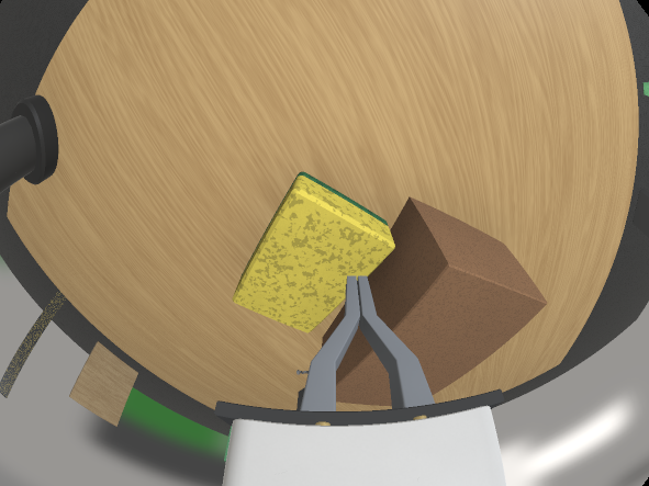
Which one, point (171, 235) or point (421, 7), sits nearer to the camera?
point (421, 7)

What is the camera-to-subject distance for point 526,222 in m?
0.158

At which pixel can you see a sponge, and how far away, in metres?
(311,255), 0.145 metres

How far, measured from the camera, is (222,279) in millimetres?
200

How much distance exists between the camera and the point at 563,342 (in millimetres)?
289

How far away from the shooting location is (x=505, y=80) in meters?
0.102

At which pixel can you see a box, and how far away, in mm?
(438, 303), 110 mm

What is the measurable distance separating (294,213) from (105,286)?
27.7cm

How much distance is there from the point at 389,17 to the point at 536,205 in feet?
0.564

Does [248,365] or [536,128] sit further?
[248,365]

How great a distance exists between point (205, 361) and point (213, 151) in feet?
0.953

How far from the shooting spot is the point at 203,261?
0.189 m

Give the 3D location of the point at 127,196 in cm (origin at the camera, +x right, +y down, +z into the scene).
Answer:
(-15.7, -3.8, 15.4)

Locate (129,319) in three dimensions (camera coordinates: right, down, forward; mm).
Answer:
(-266, 104, 256)

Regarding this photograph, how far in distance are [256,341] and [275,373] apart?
0.081m

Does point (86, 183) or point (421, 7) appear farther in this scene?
point (86, 183)

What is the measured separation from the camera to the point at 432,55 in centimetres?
10.2

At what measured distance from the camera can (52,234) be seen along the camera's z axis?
0.582 feet

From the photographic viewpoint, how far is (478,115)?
0.119 metres
